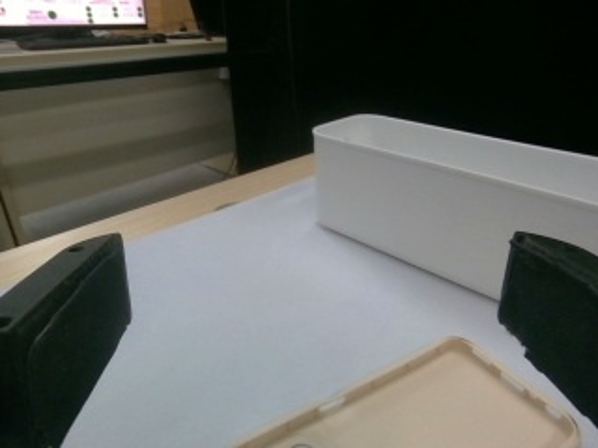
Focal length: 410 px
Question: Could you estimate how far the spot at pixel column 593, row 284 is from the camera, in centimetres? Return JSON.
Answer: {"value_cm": 7}

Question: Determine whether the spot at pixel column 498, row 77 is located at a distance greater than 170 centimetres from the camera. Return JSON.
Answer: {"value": false}

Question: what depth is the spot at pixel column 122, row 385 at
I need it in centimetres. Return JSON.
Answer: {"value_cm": 22}

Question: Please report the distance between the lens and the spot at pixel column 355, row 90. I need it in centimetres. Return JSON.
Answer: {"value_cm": 117}

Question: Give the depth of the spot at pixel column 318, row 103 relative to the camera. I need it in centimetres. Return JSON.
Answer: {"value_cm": 130}

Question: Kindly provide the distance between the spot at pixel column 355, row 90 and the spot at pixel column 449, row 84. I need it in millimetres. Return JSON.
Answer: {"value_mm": 292}

